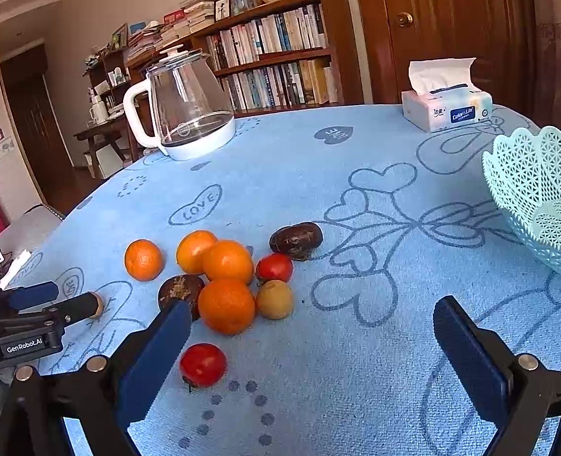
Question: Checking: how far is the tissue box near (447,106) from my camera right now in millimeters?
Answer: Somewhere near 357 millimetres.

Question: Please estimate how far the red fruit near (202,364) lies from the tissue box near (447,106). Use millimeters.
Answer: The distance is about 430 millimetres.

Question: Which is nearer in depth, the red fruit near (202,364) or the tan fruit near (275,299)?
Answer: The red fruit is nearer.

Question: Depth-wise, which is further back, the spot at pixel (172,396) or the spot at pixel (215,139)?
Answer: Probably the spot at pixel (215,139).

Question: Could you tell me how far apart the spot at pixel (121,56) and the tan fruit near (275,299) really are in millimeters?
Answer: My estimate is 2873 millimetres.

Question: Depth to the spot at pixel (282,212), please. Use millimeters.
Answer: Roughly 305 millimetres.

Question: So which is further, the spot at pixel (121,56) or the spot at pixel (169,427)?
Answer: The more distant is the spot at pixel (121,56).

